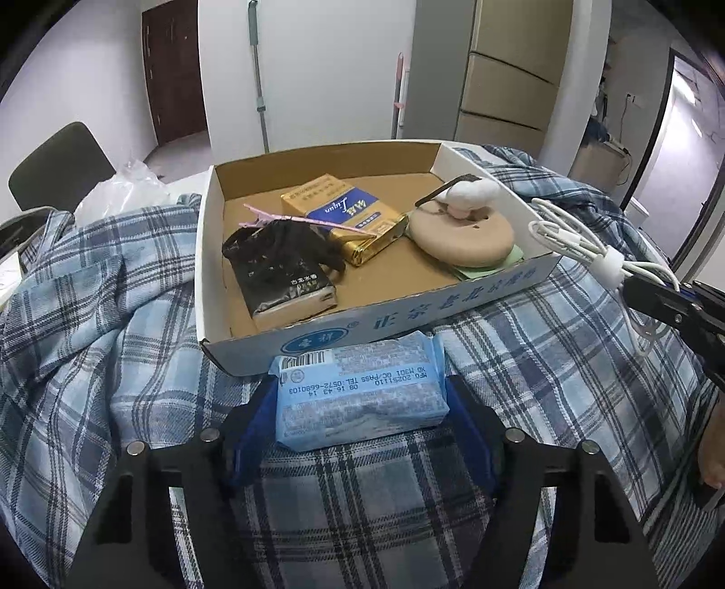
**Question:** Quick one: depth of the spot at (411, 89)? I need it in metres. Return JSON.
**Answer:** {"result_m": 1.030}

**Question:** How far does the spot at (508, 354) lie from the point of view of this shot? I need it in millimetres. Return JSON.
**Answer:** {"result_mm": 150}

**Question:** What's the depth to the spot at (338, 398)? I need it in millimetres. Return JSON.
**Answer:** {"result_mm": 104}

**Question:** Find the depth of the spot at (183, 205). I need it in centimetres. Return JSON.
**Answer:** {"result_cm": 19.1}

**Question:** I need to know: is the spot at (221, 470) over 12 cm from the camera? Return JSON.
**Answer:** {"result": false}

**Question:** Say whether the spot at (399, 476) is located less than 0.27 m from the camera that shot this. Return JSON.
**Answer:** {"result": true}

